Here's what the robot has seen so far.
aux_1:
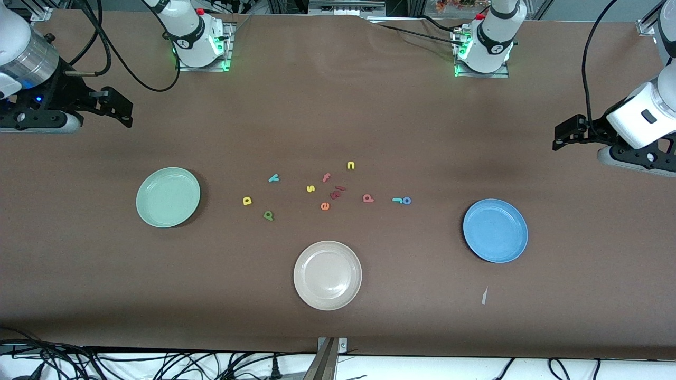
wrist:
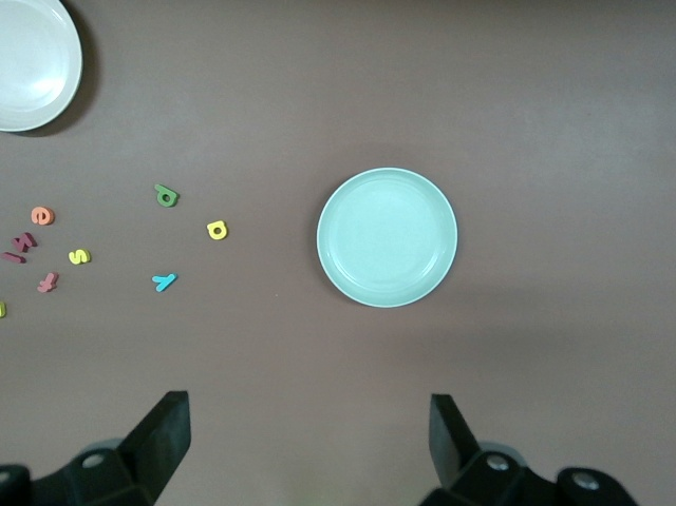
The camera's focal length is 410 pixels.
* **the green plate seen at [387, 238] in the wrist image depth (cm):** 59.4
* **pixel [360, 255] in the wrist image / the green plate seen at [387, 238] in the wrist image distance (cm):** 4.6
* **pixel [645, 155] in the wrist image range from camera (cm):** 59.0
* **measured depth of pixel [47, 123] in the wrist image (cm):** 55.8
